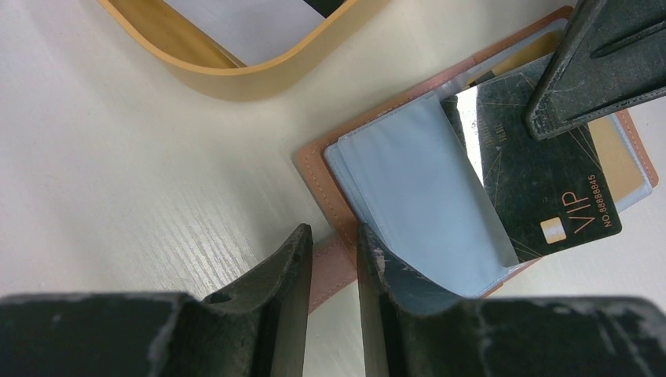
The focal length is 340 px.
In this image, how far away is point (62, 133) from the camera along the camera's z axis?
139mm

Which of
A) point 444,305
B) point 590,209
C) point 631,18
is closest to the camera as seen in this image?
point 444,305

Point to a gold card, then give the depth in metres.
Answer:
(620,158), 0.158 metres

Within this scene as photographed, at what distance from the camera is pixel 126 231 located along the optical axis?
142 millimetres

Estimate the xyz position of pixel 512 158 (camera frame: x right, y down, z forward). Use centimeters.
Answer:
(7.9, -1.4, 15.3)

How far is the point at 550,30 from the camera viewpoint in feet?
0.56

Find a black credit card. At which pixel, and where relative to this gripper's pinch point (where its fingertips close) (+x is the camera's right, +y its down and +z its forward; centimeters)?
(542, 181), offset (9.4, -2.2, 0.3)

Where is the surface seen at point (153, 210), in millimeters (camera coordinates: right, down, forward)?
(-79, 9, 144)

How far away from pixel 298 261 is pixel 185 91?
96mm

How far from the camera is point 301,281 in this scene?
0.346 ft

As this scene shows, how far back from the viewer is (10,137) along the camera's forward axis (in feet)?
0.45

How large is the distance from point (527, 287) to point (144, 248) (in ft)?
0.59

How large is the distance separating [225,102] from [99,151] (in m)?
0.06

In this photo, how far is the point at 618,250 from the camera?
178mm

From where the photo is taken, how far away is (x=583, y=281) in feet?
0.57

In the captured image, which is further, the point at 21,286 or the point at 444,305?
the point at 21,286

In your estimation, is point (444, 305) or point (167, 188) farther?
point (167, 188)

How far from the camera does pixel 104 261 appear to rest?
0.460ft

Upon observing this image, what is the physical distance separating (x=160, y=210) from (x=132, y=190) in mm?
14
